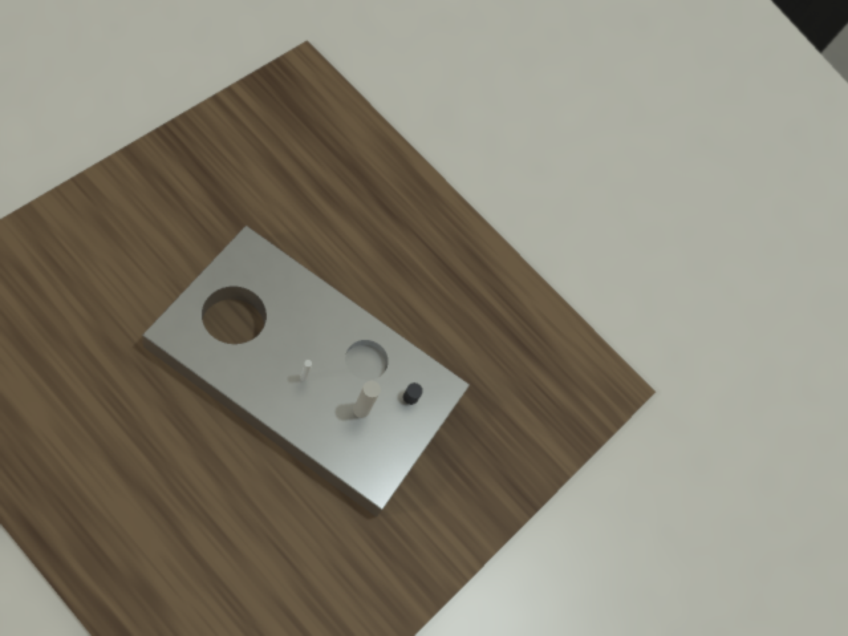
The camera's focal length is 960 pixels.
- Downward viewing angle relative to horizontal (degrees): 62°
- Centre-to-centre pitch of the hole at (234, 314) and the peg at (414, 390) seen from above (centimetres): 11.3 cm
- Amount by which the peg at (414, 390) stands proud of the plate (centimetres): 1.1 cm
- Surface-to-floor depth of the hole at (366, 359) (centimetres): 0.8 cm
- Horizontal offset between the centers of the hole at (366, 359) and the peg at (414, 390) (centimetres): 3.4 cm
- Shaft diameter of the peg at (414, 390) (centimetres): 0.9 cm
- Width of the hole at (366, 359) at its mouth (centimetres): 2.6 cm
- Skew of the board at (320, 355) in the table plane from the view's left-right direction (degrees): 33°
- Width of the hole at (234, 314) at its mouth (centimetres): 3.7 cm
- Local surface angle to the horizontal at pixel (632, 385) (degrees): 0°
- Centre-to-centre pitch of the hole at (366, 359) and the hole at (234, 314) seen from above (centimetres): 8.1 cm
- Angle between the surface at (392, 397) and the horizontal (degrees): 0°
